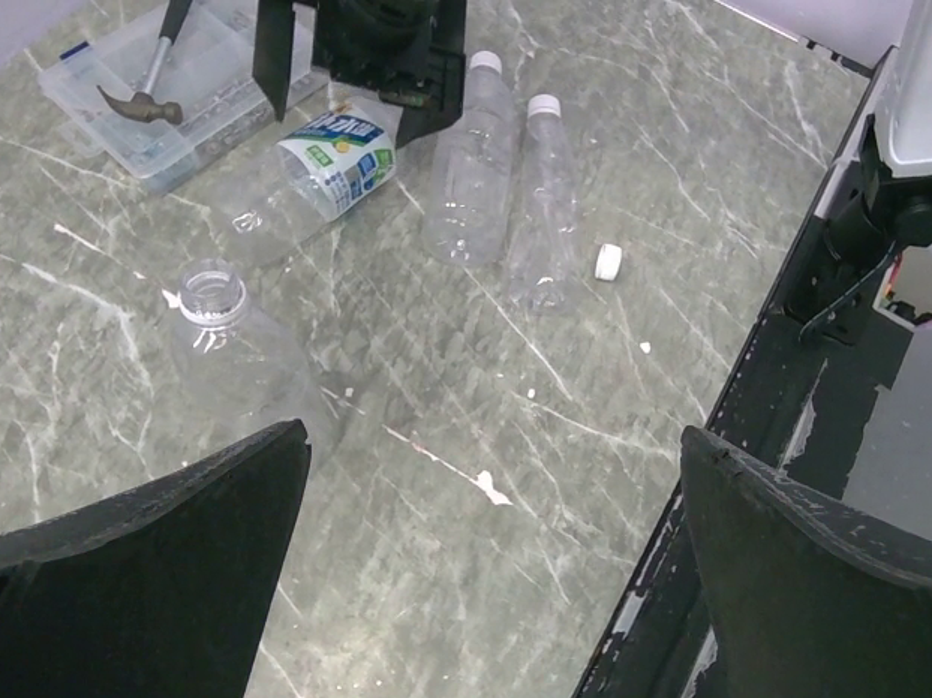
<question>Going to the small hammer at column 143, row 108 after the small round cap at column 544, row 104, would the gripper head left or right? Return JSON.</question>
<answer>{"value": "left"}</answer>
<question>Which horizontal direction in the image must a gripper holding the small hammer at column 143, row 108 go to deliver it to the bottle at column 465, row 223, right or left? Return JSON.</question>
<answer>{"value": "right"}</answer>
<question>If this photo were turned upside down, which would then appear higher in it: the bottle at column 465, row 223 or the small round cap at column 544, row 104? Return JSON.</question>
<answer>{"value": "the bottle"}</answer>
